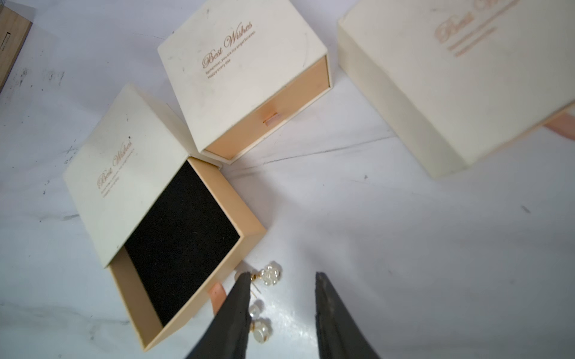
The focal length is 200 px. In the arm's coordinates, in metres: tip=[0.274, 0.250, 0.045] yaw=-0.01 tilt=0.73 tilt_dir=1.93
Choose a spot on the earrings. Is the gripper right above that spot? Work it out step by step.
Earrings: pixel (270, 275)
Going straight down, the gripper lands at: (299, 270)
Gap right in the image ≈ -0.020 m
Gap up in the image ≈ -0.003 m
Image right, in the arm's axes = (cos(yaw), sin(yaw)) = (cos(-0.01), sin(-0.01)) = (1.000, -0.010)
Image up, in the arm's axes = (-sin(yaw), cos(yaw)) = (0.010, 1.000)
Move = gap right × image right + gap up × image up = -0.020 × (1.000, -0.010) + (-0.003) × (0.010, 1.000) = (-0.020, -0.003) m
Goal = tip + move = (0.274, 0.250) + (-0.020, -0.003) = (0.254, 0.247) m
Length of the move = √((-0.020)² + (-0.003)²) = 0.02022 m
Lined up (within 0.02 m)? 0.02022 ≥ 0.02, so no
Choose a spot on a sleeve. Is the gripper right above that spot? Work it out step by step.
Sleeve: pixel (124, 174)
Going straight down, the gripper lands at: (299, 270)
Gap right in the image ≈ -0.115 m
Gap up in the image ≈ 0.058 m
Image right, in the arm's axes = (cos(yaw), sin(yaw)) = (cos(-0.01), sin(-0.01)) = (1.000, -0.010)
Image up, in the arm's axes = (-sin(yaw), cos(yaw)) = (0.010, 1.000)
Move = gap right × image right + gap up × image up = -0.115 × (1.000, -0.010) + 0.058 × (0.010, 1.000) = (-0.114, 0.059) m
Goal = tip + move = (0.274, 0.250) + (-0.114, 0.059) = (0.160, 0.309) m
Length of the move = √((-0.114)² + 0.059²) = 0.128 m
Lined up (within 0.02 m)? 0.128 ≥ 0.02, so no
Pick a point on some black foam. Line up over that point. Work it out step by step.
Black foam: pixel (180, 232)
Going straight down, the gripper lands at: (299, 270)
Gap right in the image ≈ -0.080 m
Gap up in the image ≈ 0.021 m
Image right, in the arm's axes = (cos(yaw), sin(yaw)) = (cos(-0.01), sin(-0.01)) = (1.000, -0.010)
Image up, in the arm's axes = (-sin(yaw), cos(yaw)) = (0.010, 1.000)
Move = gap right × image right + gap up × image up = -0.080 × (1.000, -0.010) + 0.021 × (0.010, 1.000) = (-0.080, 0.022) m
Goal = tip + move = (0.274, 0.250) + (-0.080, 0.022) = (0.194, 0.272) m
Length of the move = √((-0.080)² + 0.022²) = 0.083 m
Already lined up (within 0.02 m)? 0.083 ≥ 0.02, so no
